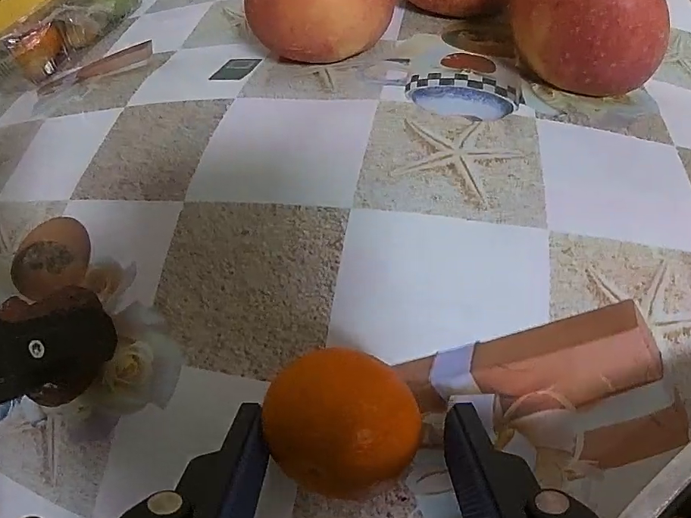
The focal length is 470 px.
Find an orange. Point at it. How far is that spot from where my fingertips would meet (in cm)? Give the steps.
Where the fingertips would meet: at (357, 424), depth ≈ 12.9 cm
Orange: at (340, 422), depth ≈ 10.3 cm
Forward = object depth - fingertip depth = 10.3 - 12.9 = -2.6 cm
Right of the fingertips ≈ -0.4 cm
Down from the fingertips ≈ -0.8 cm
Distance = √(forward² + right² + down²) = √((-2.6)² + (-0.4)² + (-0.8)²) = 2.7 cm
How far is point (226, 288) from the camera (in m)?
0.155
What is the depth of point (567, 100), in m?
0.181
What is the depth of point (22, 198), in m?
0.195
